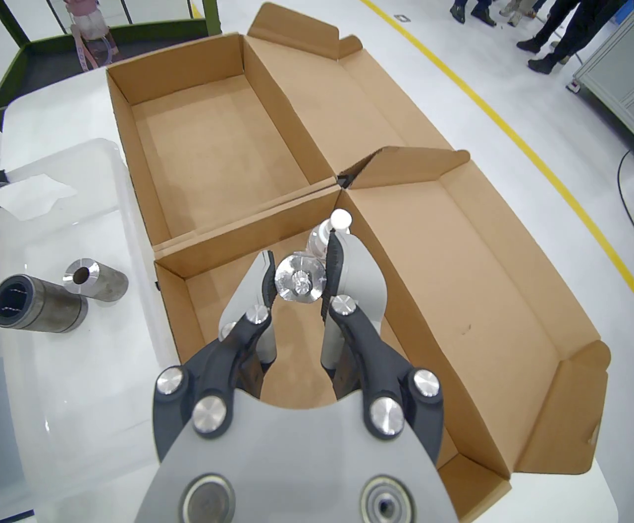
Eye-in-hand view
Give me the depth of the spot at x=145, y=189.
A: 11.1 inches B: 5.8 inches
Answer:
A
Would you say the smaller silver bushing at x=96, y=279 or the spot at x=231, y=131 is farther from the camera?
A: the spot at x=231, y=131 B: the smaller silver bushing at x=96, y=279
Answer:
A
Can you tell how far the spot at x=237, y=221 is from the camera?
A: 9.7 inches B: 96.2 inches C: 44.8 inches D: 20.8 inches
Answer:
A
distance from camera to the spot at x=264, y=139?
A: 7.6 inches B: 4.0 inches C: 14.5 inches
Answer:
C
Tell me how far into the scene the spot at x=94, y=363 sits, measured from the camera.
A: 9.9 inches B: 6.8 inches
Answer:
A
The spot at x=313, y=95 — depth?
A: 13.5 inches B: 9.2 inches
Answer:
A
